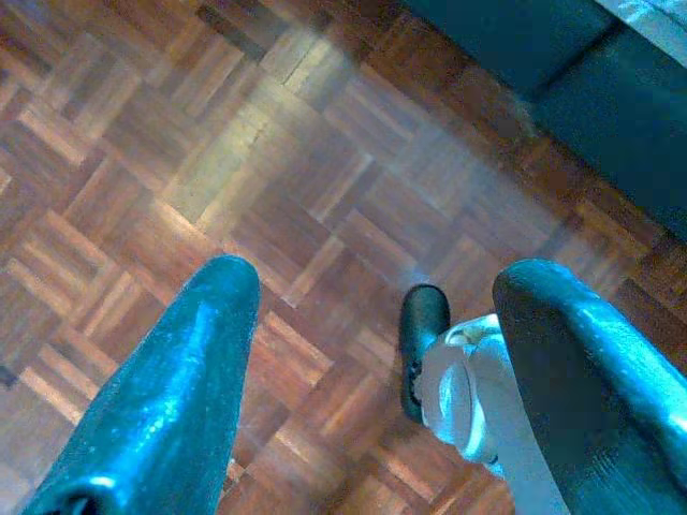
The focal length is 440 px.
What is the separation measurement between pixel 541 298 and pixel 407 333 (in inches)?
22.18

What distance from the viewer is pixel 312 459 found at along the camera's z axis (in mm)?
682

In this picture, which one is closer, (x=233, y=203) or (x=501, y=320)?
(x=501, y=320)

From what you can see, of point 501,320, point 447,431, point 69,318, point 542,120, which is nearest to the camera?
point 501,320

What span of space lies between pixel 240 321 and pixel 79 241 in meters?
0.733

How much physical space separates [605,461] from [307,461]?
69.1 cm

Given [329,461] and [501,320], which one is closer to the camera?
[501,320]

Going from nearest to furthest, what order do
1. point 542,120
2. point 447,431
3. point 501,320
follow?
point 501,320 < point 447,431 < point 542,120

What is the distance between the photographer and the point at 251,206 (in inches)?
26.55

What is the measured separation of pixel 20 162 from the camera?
2.303 feet

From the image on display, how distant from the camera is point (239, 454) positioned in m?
0.690

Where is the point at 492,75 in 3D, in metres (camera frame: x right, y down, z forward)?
(0.221, -0.273, 0.643)

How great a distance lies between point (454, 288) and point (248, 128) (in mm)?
401

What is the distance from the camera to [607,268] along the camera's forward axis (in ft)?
2.152

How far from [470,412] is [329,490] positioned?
0.453 m

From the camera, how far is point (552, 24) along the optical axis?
1.530 ft

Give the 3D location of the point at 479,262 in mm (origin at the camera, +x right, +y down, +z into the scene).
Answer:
(205, 6, 657)

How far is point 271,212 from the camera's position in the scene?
0.673 meters

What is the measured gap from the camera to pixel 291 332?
0.678 meters

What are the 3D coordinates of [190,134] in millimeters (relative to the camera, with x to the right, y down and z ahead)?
(-239, -193, 677)

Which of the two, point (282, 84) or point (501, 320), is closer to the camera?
point (501, 320)

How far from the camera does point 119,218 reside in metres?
0.687

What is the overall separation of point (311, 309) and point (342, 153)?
24.2cm
